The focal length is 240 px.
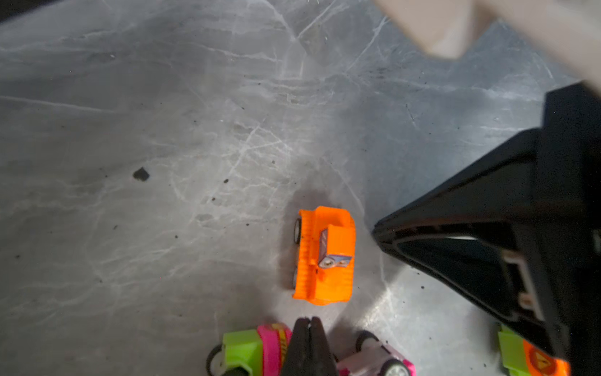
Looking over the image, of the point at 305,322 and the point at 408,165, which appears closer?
the point at 305,322

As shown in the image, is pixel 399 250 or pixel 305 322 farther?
pixel 399 250

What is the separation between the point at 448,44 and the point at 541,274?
65 mm

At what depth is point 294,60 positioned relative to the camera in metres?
0.16

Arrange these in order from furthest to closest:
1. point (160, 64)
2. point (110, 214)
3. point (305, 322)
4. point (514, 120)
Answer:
1. point (514, 120)
2. point (160, 64)
3. point (110, 214)
4. point (305, 322)

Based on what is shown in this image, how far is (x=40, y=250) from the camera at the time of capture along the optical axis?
4.34 inches

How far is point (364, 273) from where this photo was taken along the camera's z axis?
137 millimetres

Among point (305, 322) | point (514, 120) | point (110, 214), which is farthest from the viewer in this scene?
point (514, 120)

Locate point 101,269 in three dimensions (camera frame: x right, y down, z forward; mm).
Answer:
(-91, 35, 113)

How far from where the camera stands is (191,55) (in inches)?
5.74

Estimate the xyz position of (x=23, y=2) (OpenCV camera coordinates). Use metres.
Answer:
(-0.144, -0.091, 0.133)

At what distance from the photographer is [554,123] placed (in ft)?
0.25

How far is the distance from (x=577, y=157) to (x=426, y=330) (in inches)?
4.46

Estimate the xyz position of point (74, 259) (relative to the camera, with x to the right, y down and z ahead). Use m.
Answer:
(-0.102, 0.030, 0.112)

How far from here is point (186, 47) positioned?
0.481ft

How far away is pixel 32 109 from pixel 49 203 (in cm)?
4.5

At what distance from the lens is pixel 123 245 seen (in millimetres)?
117

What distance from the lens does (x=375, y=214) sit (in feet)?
0.48

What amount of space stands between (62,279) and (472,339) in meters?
0.22

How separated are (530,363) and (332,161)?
146 mm

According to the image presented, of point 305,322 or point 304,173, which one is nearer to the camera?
point 305,322

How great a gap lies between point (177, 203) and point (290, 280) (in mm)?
69

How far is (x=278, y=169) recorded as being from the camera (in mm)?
141
